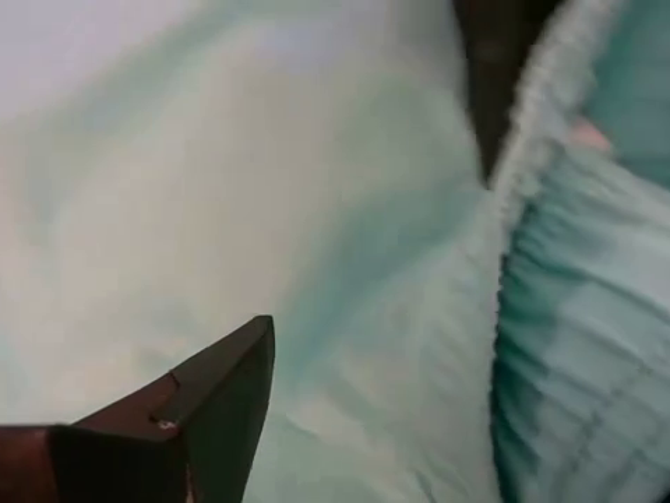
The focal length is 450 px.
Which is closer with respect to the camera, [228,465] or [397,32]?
[228,465]

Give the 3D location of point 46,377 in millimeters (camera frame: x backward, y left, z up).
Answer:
(-194, 127, -56)

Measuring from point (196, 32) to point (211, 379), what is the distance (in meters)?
0.22

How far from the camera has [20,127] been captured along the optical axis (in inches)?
8.84

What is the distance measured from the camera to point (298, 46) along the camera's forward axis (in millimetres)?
226

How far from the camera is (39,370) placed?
19.5 centimetres

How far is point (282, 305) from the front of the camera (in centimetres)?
19.8

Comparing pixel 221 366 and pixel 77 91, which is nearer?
pixel 221 366

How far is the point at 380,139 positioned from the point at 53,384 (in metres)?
0.18

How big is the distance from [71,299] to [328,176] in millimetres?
130

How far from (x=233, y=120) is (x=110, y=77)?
72 mm

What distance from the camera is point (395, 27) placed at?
225 millimetres

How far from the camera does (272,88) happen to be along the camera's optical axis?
0.22 meters

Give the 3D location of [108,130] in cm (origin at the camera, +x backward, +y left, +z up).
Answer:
(-22.1, 11.3, 6.0)

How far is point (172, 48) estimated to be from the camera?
23.0 centimetres

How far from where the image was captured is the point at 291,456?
18.3 cm

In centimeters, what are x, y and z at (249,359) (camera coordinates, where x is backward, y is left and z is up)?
(-8.2, 1.6, -2.0)

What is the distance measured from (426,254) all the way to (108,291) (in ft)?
0.47

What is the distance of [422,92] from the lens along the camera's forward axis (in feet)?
0.71

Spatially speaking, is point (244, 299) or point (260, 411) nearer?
point (260, 411)

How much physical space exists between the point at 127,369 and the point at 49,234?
0.08 meters
